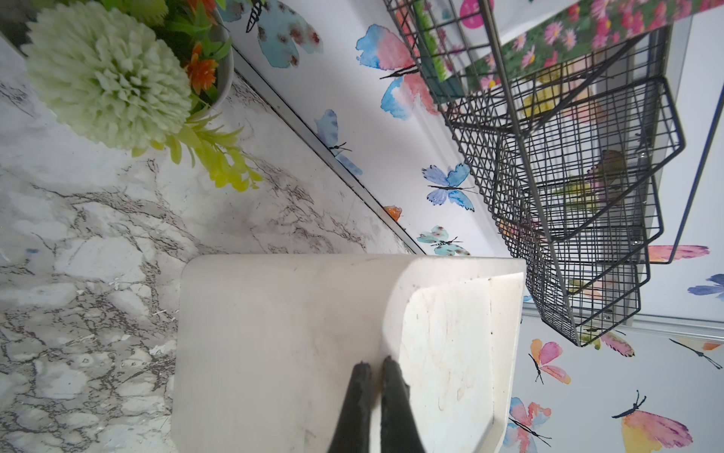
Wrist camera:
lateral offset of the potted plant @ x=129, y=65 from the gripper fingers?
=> left 0.116 meters
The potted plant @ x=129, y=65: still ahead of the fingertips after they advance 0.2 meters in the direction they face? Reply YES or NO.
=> NO
